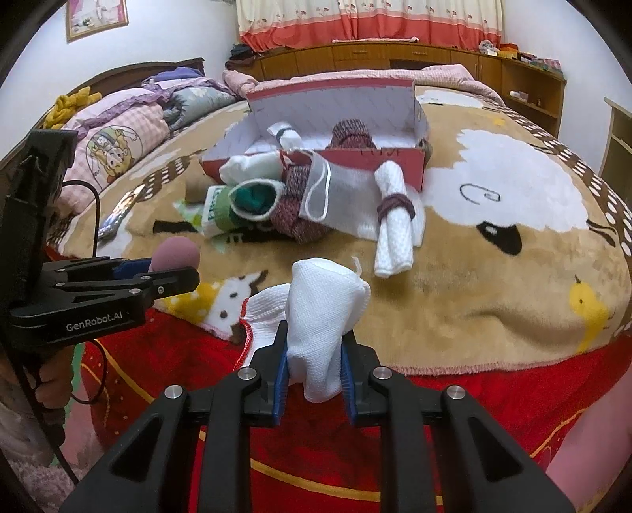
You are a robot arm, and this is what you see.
Which is nearer to the camera, would you say: the white cloth at (322, 316) or the bed at (494, 284)?
The white cloth

Depth estimate for the surface at (317, 116), please. I need it in m.
0.343 m

Next, the distance between the white cloth at (322, 316) and the surface at (278, 120). I need it in m.
0.386 m

Is the surface at (142, 165) farther from the camera than the surface at (516, 240), or is it the other way around?
The surface at (142, 165)

dist the bed at (494, 284) to the surface at (317, 116) in m?
0.349 m

